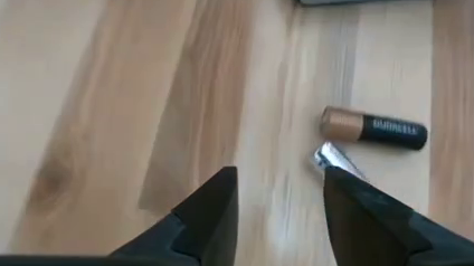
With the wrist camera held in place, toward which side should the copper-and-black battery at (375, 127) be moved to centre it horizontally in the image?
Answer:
Left.
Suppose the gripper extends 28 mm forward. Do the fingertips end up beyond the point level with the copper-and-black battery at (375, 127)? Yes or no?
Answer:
No.
